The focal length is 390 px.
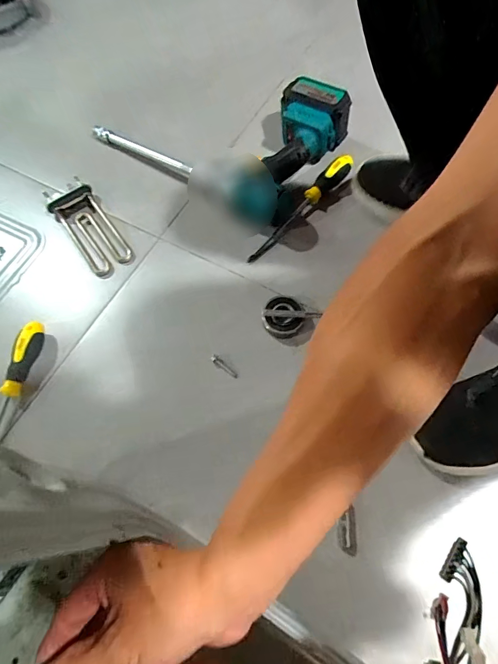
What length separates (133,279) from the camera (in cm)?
57.9

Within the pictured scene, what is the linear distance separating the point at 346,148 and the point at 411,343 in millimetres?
549

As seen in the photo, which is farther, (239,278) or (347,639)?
(239,278)

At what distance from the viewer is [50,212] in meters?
0.621

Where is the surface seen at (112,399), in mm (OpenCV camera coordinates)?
(-180, 89, 512)

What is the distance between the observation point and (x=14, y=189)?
2.108ft

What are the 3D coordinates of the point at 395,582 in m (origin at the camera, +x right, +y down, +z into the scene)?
(0.156, 0.266, 0.415)

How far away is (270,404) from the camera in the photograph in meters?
0.509

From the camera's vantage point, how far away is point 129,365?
523 millimetres

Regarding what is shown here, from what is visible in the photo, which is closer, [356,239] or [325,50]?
[356,239]

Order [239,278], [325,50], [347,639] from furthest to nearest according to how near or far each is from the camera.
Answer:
[325,50]
[239,278]
[347,639]

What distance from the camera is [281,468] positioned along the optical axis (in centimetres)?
21.1

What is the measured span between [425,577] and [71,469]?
0.419m

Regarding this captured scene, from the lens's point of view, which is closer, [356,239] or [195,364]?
[195,364]

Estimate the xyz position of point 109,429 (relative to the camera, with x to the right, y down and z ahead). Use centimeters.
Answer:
(-17.8, 12.5, 49.7)

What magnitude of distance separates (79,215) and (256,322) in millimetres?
335

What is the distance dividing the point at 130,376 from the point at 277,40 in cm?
66.0

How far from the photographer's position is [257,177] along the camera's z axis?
595 millimetres

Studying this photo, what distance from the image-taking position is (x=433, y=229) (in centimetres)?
19.0

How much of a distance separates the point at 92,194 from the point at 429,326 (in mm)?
591

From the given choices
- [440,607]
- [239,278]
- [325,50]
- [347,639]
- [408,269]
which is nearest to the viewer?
[408,269]

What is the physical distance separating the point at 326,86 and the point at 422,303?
1.753ft

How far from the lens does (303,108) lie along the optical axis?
0.606 m
